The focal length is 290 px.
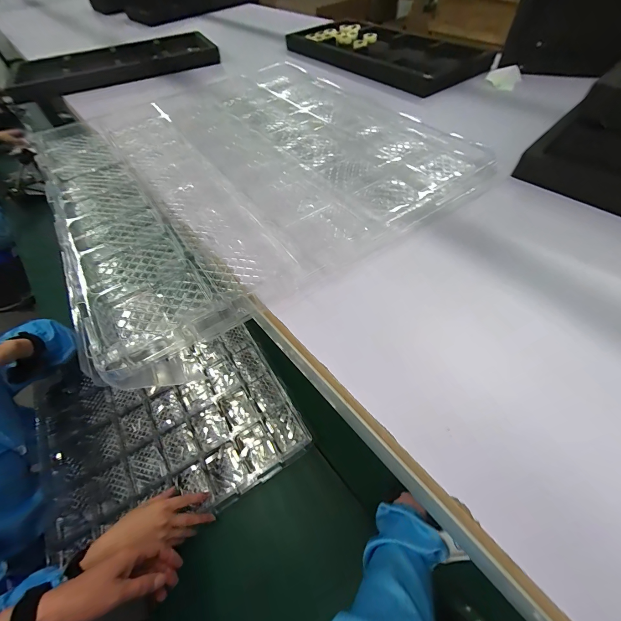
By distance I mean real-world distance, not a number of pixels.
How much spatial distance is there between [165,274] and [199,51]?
75.6 cm

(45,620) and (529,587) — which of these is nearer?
(529,587)

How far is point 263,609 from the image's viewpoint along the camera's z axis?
1.635 ft

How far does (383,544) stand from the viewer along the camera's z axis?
1.267ft

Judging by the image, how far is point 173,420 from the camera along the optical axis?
670mm

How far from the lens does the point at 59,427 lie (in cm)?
67.4

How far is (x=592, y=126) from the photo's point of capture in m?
0.383

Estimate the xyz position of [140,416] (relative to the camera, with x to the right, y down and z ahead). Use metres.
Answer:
(-0.392, 0.245, 0.672)

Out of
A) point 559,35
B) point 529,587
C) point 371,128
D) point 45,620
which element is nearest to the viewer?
point 529,587

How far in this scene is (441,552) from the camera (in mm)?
380

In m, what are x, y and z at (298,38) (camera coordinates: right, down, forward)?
(-0.031, -0.726, 0.782)

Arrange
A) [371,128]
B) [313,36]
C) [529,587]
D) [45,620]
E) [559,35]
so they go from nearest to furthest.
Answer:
[529,587], [45,620], [371,128], [559,35], [313,36]

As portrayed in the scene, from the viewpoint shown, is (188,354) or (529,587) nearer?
(529,587)

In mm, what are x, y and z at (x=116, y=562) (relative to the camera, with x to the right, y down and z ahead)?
(-242, 313, 364)

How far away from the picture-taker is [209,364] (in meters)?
0.745

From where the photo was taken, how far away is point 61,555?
0.527m

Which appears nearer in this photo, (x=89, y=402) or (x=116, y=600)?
(x=116, y=600)

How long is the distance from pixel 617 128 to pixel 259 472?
781 millimetres

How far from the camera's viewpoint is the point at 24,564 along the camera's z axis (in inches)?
21.05

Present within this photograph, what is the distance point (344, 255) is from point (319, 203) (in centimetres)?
8.2

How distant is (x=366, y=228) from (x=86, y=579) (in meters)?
0.527

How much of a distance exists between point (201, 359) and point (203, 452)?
226 mm

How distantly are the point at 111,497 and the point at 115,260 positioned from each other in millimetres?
549
